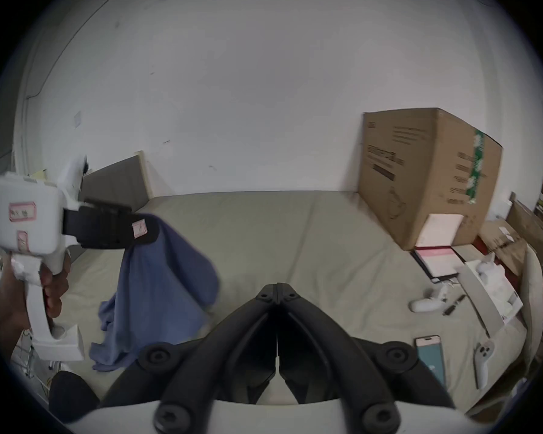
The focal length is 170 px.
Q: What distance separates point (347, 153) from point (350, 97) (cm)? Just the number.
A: 34.6
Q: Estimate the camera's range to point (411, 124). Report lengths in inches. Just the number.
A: 16.2
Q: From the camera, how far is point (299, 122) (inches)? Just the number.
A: 34.5
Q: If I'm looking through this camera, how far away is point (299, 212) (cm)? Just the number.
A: 79.2
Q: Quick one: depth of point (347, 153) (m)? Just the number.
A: 0.930
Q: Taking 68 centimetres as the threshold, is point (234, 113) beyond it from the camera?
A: Yes.
